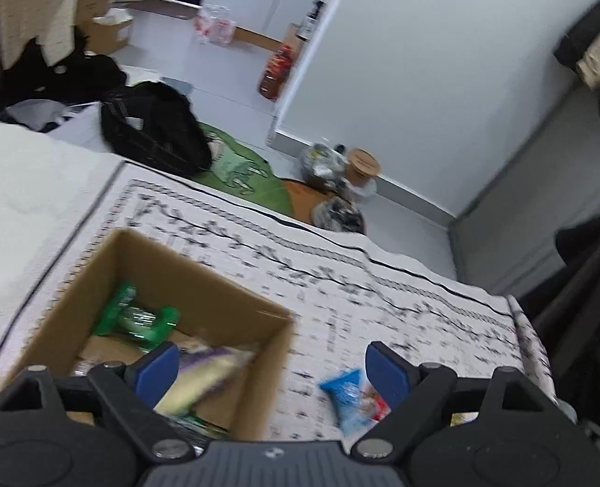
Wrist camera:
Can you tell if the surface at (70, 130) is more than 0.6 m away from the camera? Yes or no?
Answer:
Yes.
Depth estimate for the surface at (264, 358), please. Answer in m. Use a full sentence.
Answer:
From the lens, the surface at (264, 358) is about 0.25 m away.
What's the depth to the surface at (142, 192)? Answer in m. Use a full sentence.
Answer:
The estimated depth of the surface at (142, 192) from the camera is 0.37 m.
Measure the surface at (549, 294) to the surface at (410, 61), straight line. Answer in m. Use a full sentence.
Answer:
As the crow flies, the surface at (549, 294) to the surface at (410, 61) is 0.87 m.
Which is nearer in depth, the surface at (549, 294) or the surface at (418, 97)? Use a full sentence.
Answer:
From the camera's viewpoint, the closer of the surface at (549, 294) and the surface at (418, 97) is the surface at (549, 294).
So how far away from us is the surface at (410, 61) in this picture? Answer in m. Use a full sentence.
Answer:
From the look of it, the surface at (410, 61) is 1.04 m from the camera.
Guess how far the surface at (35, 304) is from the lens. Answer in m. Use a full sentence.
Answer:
The surface at (35, 304) lies at roughly 0.24 m from the camera.
